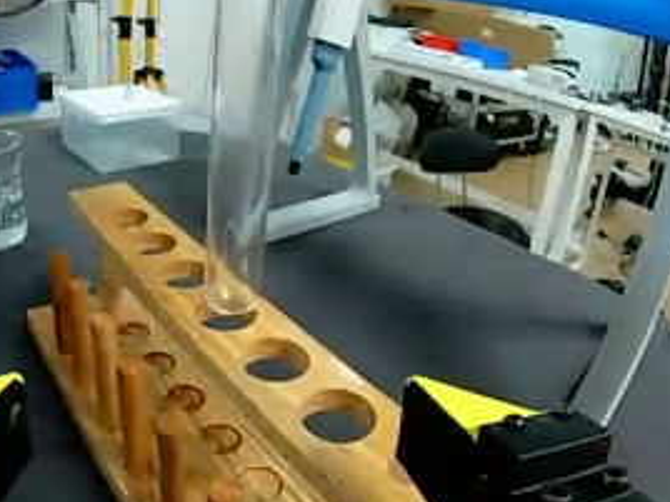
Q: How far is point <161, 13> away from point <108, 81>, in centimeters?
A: About 75.1 cm.
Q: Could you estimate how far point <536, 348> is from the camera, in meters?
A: Roughly 0.334 m.
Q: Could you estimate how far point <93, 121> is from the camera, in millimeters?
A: About 480 mm from the camera.
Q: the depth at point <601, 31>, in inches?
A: 199.1 in.
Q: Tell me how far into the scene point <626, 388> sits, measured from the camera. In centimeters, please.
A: 29.9 cm or so.
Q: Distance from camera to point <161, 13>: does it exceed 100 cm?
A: Yes.
